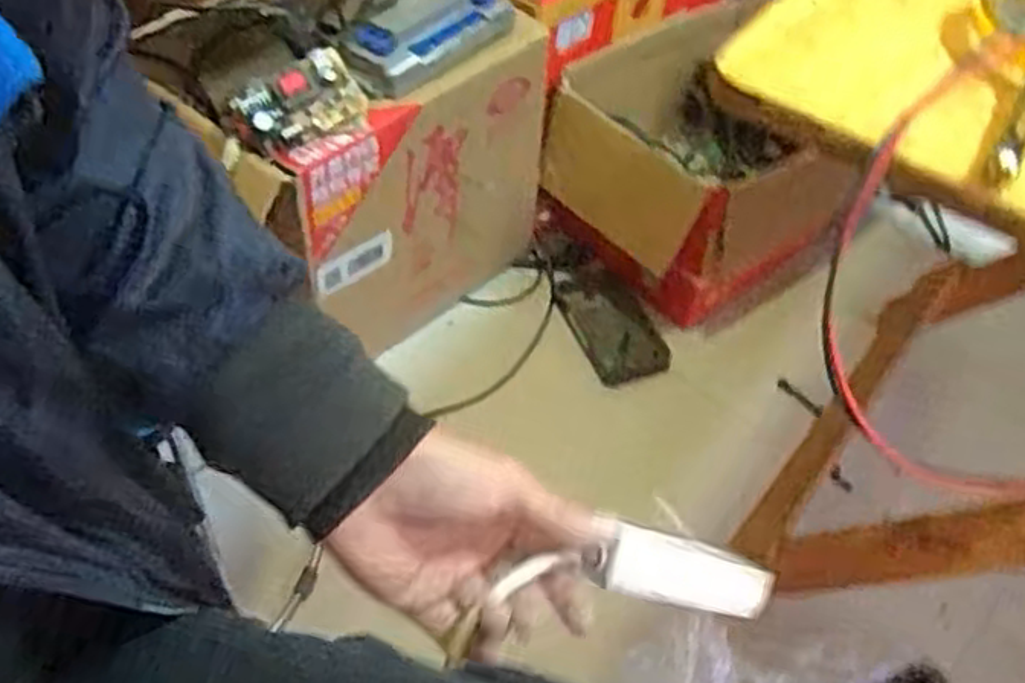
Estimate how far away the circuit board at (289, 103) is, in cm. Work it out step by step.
Edge pixels: (239, 138), (355, 77)
Actual span ≈ 10.9 cm
Apparent span = √((355 − 239)² + (138 − 77)²) = 131 px
Focal length ≈ 980 px
Distance = focal length × actual span ÷ apparent span = 980 × 10.9 ÷ 131 = 81.5 cm
